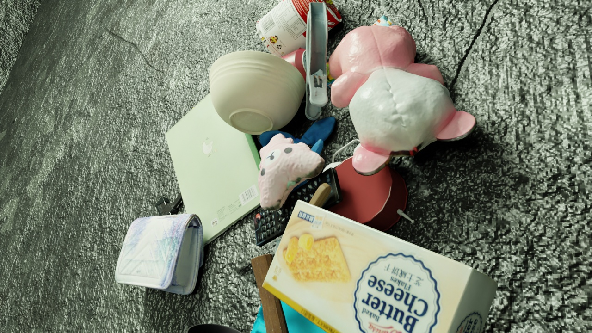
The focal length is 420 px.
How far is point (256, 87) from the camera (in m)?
0.608
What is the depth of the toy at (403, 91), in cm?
51.7
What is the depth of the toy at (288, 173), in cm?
54.2
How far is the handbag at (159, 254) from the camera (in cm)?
72.2
